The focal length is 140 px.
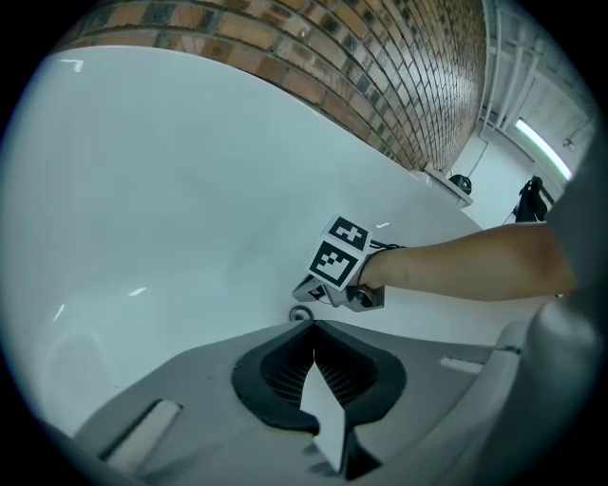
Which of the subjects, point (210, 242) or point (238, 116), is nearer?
point (238, 116)

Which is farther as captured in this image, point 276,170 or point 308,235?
point 308,235

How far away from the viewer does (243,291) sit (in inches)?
12.98

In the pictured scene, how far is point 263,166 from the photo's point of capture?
0.862 feet

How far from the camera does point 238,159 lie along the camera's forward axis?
22.6 cm

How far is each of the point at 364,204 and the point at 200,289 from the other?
471mm

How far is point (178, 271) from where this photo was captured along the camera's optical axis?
24.1 centimetres

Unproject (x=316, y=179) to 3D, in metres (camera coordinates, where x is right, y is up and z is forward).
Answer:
(0.028, 0.157, 0.340)

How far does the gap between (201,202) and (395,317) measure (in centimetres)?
60.6

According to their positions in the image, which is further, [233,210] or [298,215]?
[298,215]

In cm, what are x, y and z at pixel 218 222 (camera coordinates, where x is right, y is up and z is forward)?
(-18.2, 4.3, 27.4)

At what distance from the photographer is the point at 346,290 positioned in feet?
0.729

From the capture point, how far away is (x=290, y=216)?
0.365m

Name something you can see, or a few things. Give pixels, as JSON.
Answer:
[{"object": "red-brown brick wall", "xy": [380, 76]}]

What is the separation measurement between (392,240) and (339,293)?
289mm

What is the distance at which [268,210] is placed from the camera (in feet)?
1.081

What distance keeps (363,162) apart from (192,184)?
0.390 meters

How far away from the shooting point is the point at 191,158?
17.4 cm
